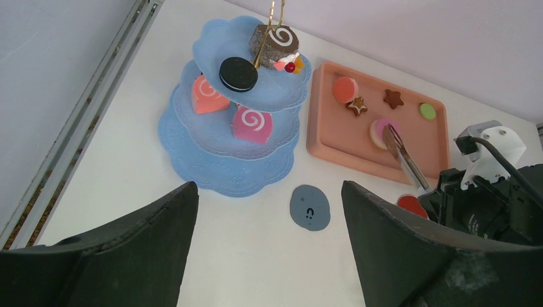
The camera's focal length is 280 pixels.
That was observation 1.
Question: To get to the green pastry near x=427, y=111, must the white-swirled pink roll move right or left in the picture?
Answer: right

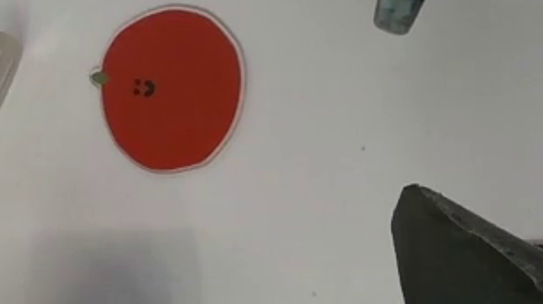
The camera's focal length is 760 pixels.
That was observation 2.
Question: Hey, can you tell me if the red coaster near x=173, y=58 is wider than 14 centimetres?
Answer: no

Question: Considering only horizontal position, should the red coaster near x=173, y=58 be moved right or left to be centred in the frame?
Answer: right

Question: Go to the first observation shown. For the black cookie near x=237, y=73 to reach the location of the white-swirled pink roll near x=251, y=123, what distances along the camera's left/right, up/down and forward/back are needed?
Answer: right by 1.2 centimetres, down by 5.1 centimetres, forward by 7.3 centimetres

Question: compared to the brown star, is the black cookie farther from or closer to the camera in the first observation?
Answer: closer

